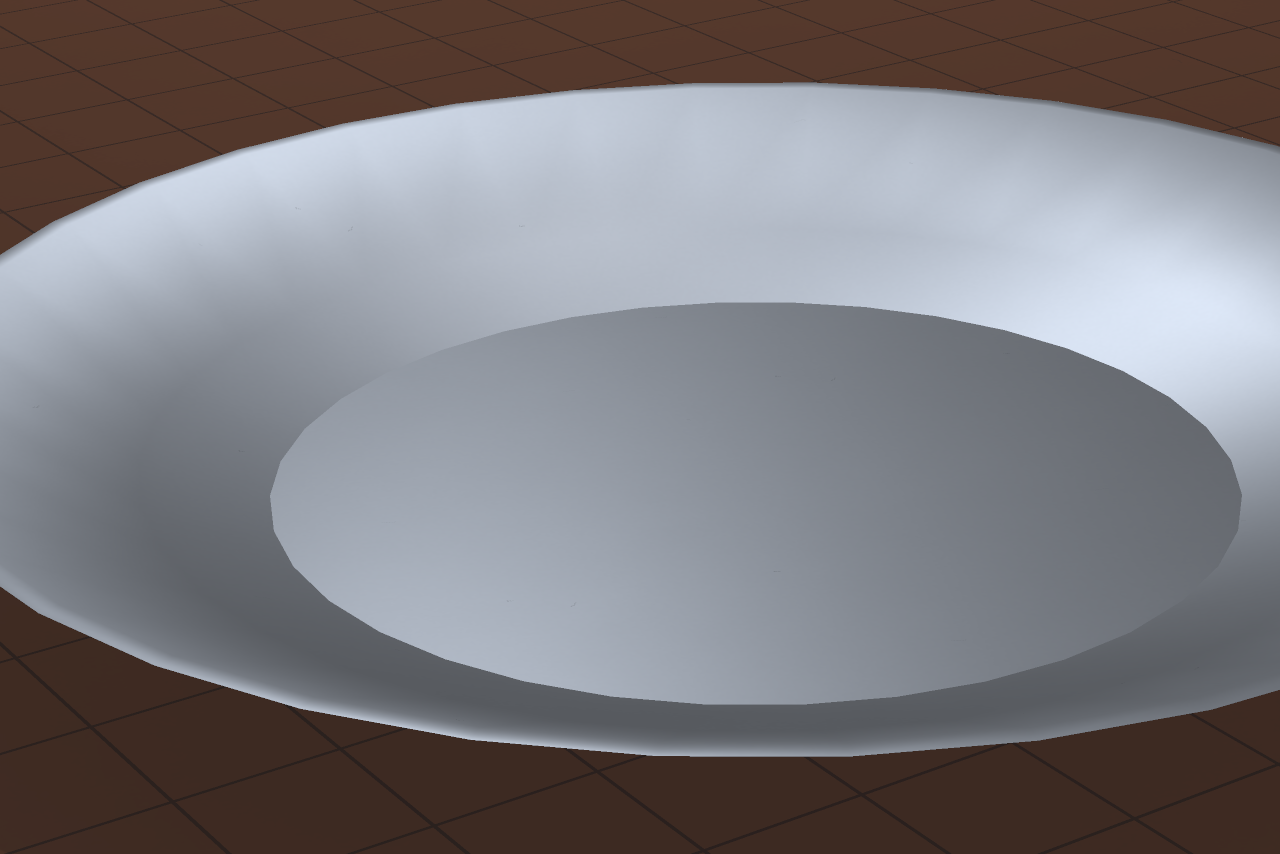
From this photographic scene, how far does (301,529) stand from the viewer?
46.8 centimetres

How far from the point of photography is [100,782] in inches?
16.25

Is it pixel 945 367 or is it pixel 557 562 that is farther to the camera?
pixel 945 367

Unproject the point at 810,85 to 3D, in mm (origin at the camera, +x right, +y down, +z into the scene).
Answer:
(29, -58, 580)

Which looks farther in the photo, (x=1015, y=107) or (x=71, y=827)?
(x=1015, y=107)

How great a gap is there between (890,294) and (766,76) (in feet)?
0.434

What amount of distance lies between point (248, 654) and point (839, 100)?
205 millimetres

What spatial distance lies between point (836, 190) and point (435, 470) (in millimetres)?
108

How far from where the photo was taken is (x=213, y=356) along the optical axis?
51.0cm

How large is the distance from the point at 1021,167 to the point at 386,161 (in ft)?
0.340

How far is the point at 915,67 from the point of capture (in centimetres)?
66.9

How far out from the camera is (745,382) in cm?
51.4

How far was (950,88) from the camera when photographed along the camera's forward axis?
657 mm

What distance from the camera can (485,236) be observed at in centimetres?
55.2

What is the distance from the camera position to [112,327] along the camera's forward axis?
50.5 centimetres

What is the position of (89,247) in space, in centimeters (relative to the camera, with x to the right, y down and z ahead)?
(-8.4, -2.7, 51.9)

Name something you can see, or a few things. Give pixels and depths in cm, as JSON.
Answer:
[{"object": "plate", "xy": [670, 419], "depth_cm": 50.1}]

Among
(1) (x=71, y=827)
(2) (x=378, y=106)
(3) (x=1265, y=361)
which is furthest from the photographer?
(2) (x=378, y=106)
